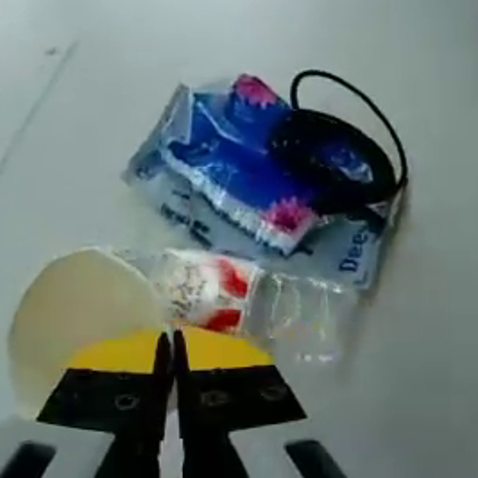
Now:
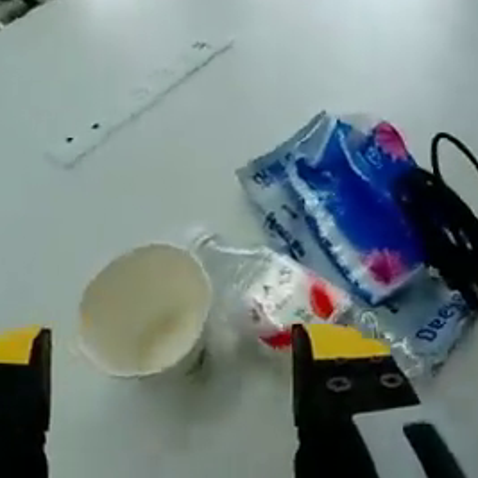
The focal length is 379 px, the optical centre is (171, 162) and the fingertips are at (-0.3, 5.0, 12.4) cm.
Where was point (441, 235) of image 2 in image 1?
[329, 172]
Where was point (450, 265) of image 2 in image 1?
[343, 203]
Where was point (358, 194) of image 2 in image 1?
[238, 156]
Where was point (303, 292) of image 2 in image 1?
[213, 279]
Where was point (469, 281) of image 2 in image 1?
[370, 206]
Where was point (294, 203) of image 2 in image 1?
[182, 185]
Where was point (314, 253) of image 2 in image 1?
[217, 226]
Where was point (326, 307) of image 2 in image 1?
[240, 285]
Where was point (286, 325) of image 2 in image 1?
[209, 313]
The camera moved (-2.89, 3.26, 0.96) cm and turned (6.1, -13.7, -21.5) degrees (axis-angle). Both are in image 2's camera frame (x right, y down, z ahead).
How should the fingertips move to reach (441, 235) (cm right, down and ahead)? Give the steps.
Match in image 1: (329, 172)
Lens distortion: too large to triangulate
Estimated depth: about 17.8 cm
Right of the camera: about 15.8 cm
Down from the camera: about 4.3 cm
From the fingertips = (right, down, depth) - fingertips = (15.8, 4.3, 17.8) - (-0.3, 5.0, 12.4) = (16.1, -0.7, 5.4) cm
Between the fingers? no
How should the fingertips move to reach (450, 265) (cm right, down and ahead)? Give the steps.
Match in image 1: (343, 203)
Lens distortion: too large to triangulate
Estimated depth: about 17.0 cm
Right of the camera: about 16.2 cm
Down from the camera: about 6.0 cm
From the fingertips = (right, down, depth) - fingertips = (16.2, 6.0, 17.0) - (-0.3, 5.0, 12.4) = (16.5, 1.0, 4.6) cm
Between the fingers? no
